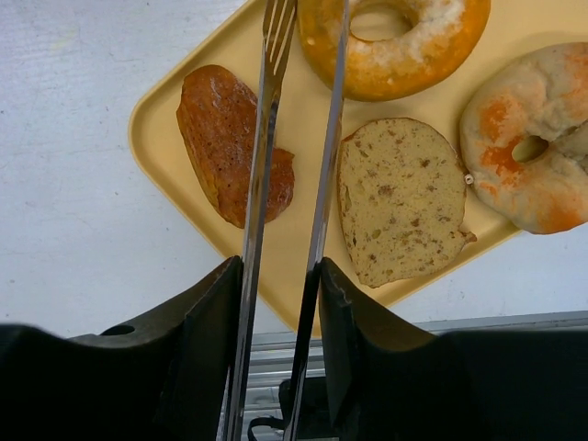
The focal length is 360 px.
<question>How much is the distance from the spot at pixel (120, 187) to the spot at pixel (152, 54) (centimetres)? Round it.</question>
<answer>About 9 centimetres.</answer>
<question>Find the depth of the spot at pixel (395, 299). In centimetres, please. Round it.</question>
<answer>About 27 centimetres.</answer>
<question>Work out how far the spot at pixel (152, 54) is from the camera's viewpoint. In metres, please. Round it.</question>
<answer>About 0.22 metres.</answer>
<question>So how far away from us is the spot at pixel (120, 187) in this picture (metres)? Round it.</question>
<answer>About 0.26 metres.</answer>
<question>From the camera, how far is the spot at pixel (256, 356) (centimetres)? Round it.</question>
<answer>About 32 centimetres.</answer>
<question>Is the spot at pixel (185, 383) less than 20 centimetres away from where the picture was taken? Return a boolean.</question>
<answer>True</answer>
